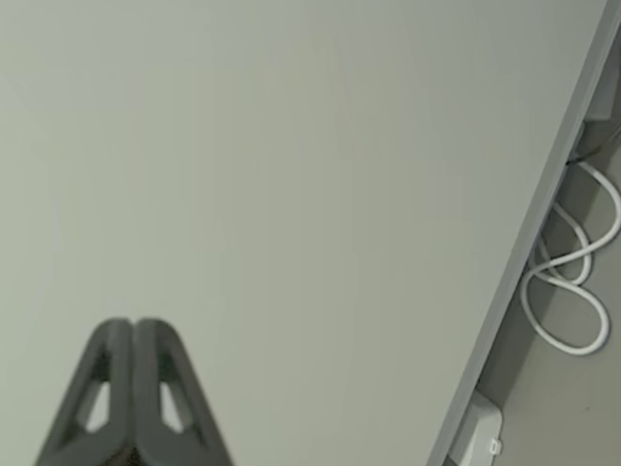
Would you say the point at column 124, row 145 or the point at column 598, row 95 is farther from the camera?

The point at column 598, row 95.

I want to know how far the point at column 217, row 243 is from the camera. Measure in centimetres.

Approx. 76.0 cm.

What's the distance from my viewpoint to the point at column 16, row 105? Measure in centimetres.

Approx. 65.3 cm.

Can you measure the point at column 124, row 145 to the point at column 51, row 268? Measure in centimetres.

Approx. 16.1 cm.

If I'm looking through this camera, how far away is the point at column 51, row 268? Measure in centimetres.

Approx. 72.8 cm.

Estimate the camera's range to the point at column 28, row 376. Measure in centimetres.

Approx. 77.6 cm.

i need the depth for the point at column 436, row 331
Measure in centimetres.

Approx. 86.8 cm.

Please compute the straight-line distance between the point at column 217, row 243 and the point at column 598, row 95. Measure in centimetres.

Approx. 42.6 cm.

